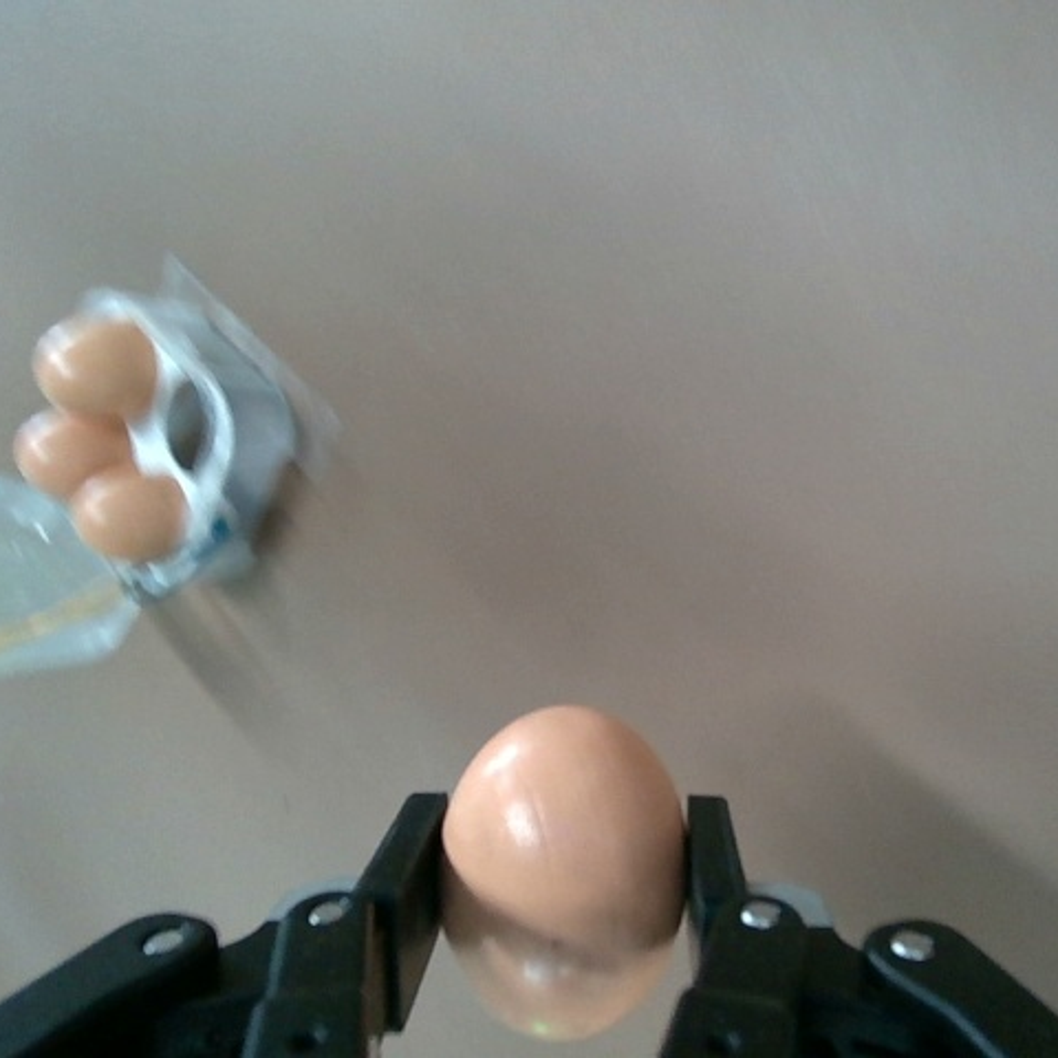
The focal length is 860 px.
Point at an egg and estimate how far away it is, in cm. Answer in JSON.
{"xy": [95, 364], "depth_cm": 33.4}
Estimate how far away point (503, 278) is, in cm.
28.8
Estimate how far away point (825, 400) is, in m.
0.235
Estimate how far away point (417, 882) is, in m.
0.133
